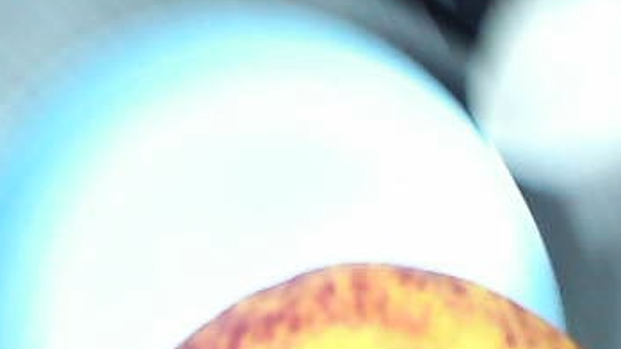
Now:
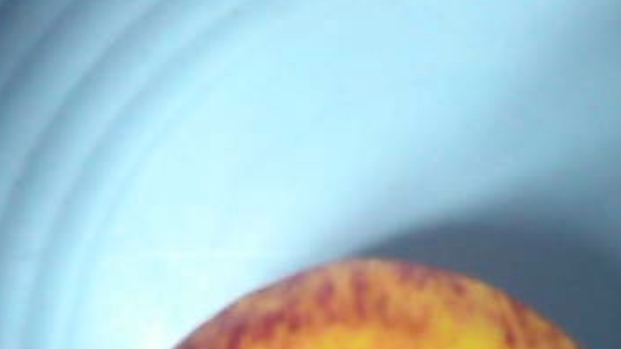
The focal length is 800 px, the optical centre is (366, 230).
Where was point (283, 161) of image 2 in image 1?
[132, 240]
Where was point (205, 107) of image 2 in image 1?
[93, 222]
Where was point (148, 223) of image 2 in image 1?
[72, 283]
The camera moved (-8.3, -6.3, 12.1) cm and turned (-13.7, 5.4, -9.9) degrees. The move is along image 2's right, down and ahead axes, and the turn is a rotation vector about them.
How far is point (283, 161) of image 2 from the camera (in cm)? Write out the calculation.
In image 1: (132, 240)
Lens distortion: small
Without the rotation = (132, 240) rotated by (13.7, -5.4, 9.9) degrees = (57, -7)
Shift in x = 57 - 283 = -226 px
Pixels from centre = 57 - 366 = -309 px
Depth = (focal length * move right - pixels from centre * move ahead) / shift = (800 * (-8.3) - (-309) * 12.1) / (-226) = (-6640 - (-3738.9)) / (-226) = -2901.1 / (-226) = 12.8 cm
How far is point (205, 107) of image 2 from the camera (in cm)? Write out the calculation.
In image 1: (93, 222)
Lens distortion: small
Without the rotation = (93, 222) rotated by (13.7, -5.4, 9.9) degrees = (16, -35)
Shift in x = 16 - 205 = -189 px
Pixels from centre = 16 - 366 = -350 px
Depth = (focal length * move right - pixels from centre * move ahead) / shift = (800 * (-8.3) - (-350) * 12.1) / (-189) = (-6640 - (-4235)) / (-189) = -2405 / (-189) = 12.7 cm
